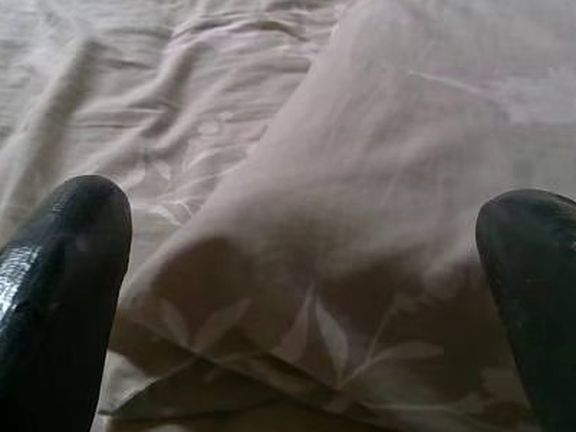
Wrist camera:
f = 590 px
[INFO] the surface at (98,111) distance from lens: 0.46 m.
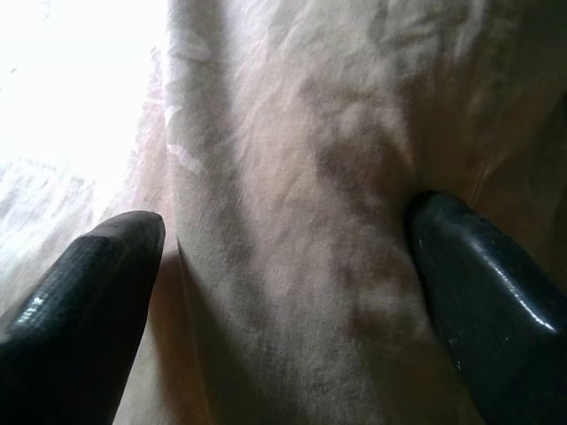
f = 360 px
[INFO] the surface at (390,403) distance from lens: 0.08 m.
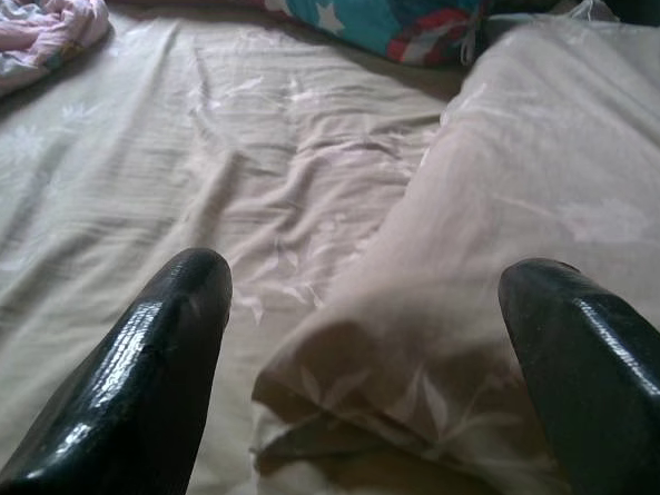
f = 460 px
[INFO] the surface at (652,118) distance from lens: 0.39 m.
